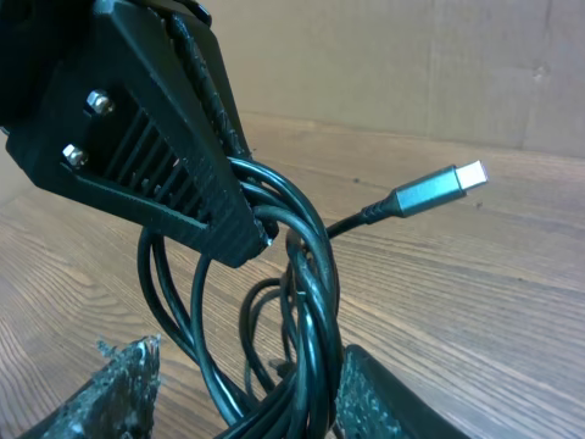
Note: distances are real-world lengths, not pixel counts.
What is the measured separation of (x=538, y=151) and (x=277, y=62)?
499 mm

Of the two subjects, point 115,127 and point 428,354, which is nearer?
point 115,127

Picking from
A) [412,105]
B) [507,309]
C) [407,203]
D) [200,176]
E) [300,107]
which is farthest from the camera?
[300,107]

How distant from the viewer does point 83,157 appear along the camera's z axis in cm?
11.7

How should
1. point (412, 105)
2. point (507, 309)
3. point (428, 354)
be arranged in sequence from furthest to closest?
point (412, 105)
point (507, 309)
point (428, 354)

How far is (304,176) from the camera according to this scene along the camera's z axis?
2.261 ft

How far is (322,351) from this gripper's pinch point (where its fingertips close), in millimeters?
20

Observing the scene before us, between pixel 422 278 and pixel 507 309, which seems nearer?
pixel 507 309

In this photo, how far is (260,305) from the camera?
464 mm

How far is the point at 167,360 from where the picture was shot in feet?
1.44

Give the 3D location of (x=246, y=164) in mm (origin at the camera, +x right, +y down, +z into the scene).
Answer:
(-14, -17, 121)

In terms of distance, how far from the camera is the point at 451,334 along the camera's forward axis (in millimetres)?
410

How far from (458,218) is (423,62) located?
0.27m

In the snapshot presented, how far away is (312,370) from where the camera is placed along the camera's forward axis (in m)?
0.10

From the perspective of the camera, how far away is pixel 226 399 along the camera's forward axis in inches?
4.61

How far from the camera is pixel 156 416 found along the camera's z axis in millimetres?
389

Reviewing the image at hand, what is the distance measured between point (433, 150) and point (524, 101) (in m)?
0.14

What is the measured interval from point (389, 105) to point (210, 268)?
17.21 inches

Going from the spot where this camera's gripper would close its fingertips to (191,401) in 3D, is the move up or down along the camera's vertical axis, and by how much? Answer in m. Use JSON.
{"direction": "down", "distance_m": 0.152}

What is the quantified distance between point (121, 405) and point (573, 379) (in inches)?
16.20

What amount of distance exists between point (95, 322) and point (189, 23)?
1.590ft

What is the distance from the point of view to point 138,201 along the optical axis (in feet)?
0.39

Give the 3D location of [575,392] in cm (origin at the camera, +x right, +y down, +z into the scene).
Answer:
(23.5, 14.4, 35.3)

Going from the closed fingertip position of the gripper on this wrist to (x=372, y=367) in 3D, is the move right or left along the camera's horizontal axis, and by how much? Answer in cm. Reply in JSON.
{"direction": "right", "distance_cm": 2.5}

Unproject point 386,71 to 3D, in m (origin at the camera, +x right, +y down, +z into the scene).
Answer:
(0.160, -0.255, 0.694)

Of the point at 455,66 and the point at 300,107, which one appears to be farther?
the point at 300,107

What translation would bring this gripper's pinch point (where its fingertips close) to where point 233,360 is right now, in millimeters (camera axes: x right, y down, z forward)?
(-55, 118, 330)
